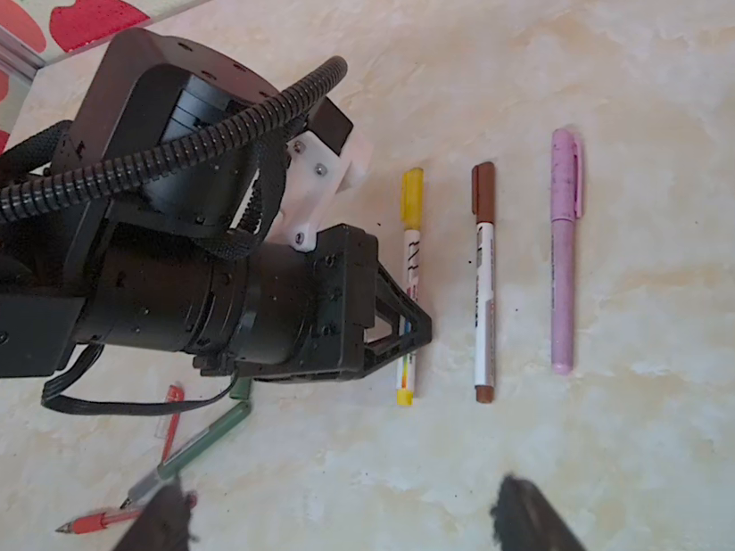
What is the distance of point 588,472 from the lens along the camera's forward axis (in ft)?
1.049

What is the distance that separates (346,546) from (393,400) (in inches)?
3.12

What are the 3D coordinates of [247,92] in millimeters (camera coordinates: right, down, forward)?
(-47, -68, 227)

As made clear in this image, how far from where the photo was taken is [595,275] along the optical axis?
1.129ft

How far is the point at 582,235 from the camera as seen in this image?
0.354 meters

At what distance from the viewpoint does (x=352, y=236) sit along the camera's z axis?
29.5 cm

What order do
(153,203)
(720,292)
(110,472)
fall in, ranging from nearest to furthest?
(153,203)
(720,292)
(110,472)

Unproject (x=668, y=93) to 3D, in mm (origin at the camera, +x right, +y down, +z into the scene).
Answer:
(179, -103, 353)

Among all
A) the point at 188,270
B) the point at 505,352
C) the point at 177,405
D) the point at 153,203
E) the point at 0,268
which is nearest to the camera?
the point at 0,268

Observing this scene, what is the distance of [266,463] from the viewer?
1.361 ft

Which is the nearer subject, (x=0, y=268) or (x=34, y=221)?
(x=0, y=268)

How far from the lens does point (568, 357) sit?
33.4cm

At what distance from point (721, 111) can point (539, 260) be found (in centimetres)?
12.7

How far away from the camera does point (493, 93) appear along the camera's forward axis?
41.6 centimetres

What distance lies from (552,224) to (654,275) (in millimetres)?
58

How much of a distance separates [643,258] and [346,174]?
0.550ft

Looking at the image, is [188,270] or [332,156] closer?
[188,270]

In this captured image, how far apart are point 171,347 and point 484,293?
18.4 cm

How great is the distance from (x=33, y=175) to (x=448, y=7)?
0.347 metres

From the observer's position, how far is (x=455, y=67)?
44.1cm

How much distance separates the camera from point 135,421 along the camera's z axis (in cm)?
49.0

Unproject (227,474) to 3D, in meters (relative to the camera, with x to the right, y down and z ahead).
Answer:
(-0.096, 0.122, 0.427)
